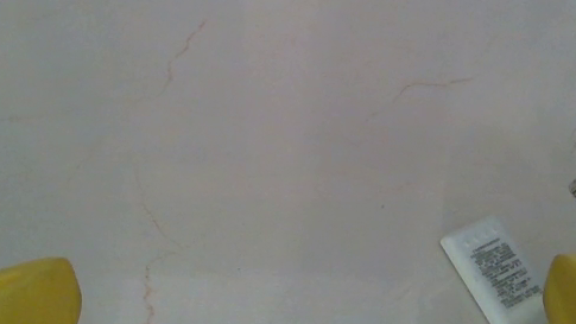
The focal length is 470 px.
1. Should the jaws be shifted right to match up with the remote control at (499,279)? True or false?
true
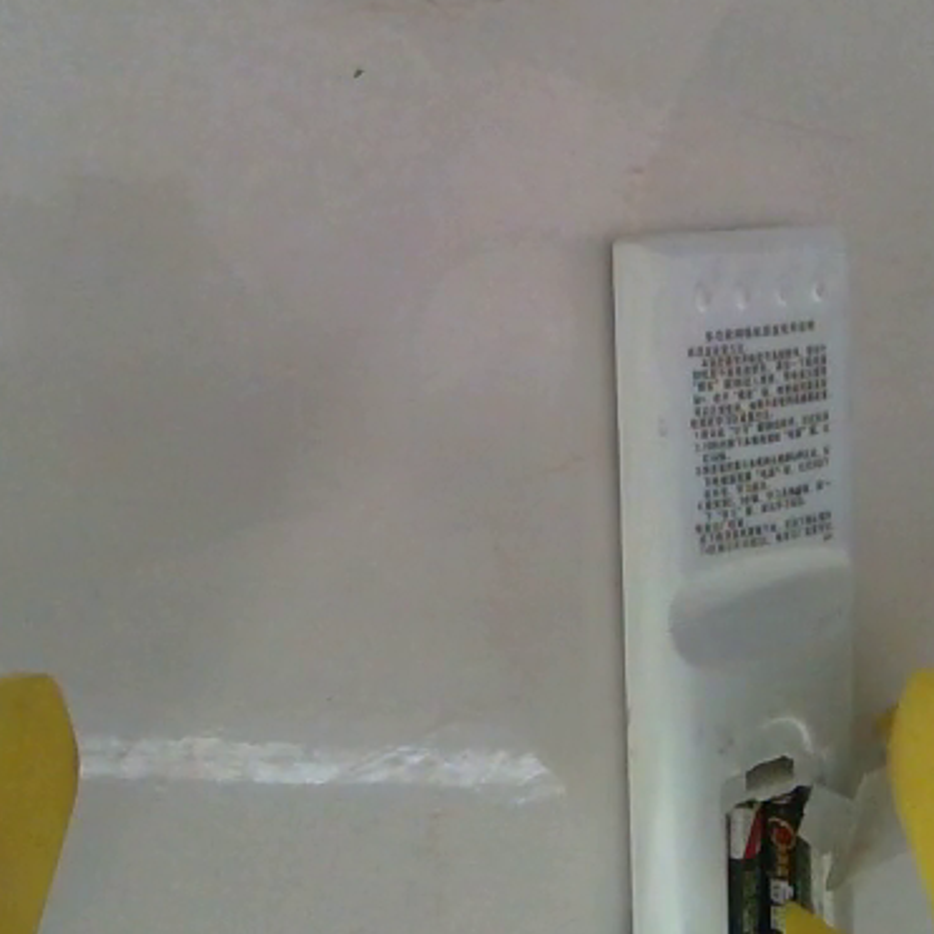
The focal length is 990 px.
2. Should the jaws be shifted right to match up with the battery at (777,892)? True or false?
true
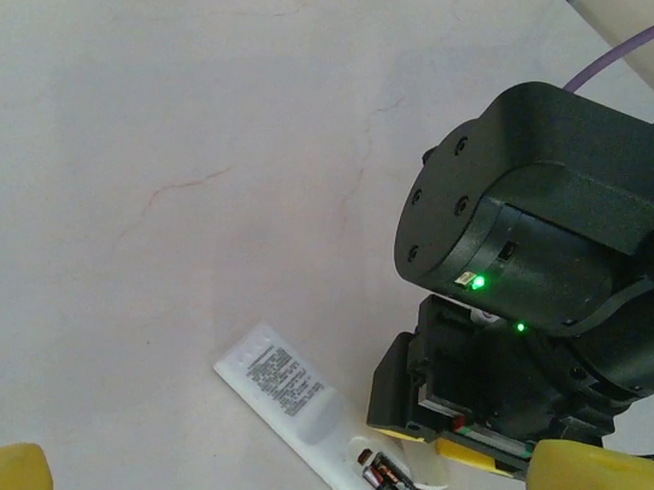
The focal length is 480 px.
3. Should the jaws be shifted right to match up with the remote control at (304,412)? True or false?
true
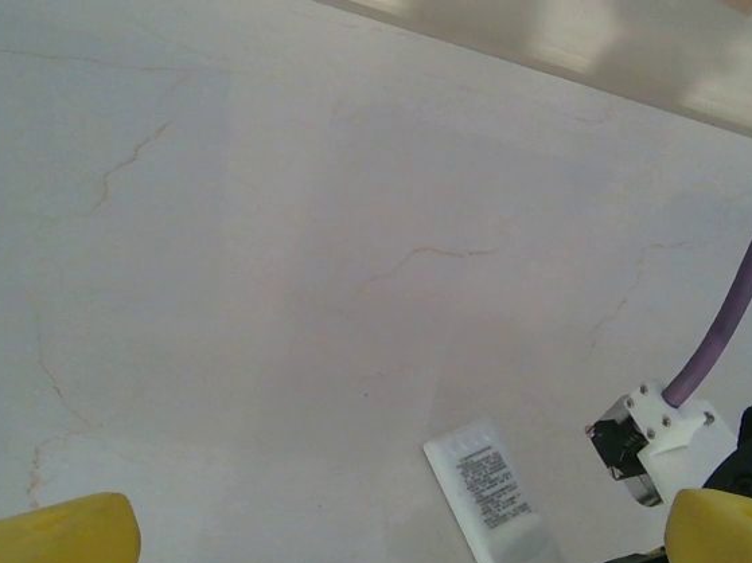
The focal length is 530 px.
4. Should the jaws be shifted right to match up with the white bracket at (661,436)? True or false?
true
